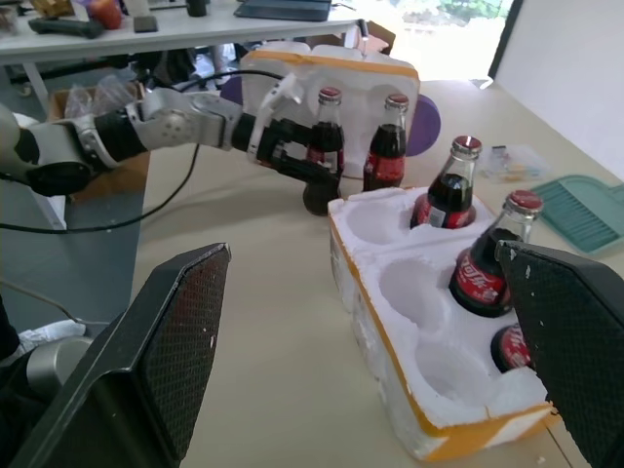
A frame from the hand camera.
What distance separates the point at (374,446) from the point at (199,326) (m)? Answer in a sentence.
The distance of the point at (374,446) from the point at (199,326) is about 0.319 m.
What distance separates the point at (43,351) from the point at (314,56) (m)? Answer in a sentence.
The distance of the point at (43,351) from the point at (314,56) is about 0.491 m.
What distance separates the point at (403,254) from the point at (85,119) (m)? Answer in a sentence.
The distance of the point at (403,254) from the point at (85,119) is about 0.387 m.
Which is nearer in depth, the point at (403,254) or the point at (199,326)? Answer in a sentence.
In the comparison between the point at (403,254) and the point at (199,326), the closer to the camera is the point at (199,326).
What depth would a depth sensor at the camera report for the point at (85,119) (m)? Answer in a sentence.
The estimated depth of the point at (85,119) from the camera is 0.436 m.
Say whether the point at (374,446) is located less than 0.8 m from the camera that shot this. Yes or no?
yes
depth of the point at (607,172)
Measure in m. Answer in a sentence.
Judging by eye, the point at (607,172) is 0.668 m from the camera.
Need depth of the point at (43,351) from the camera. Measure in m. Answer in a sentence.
The point at (43,351) has a depth from the camera of 0.447 m.
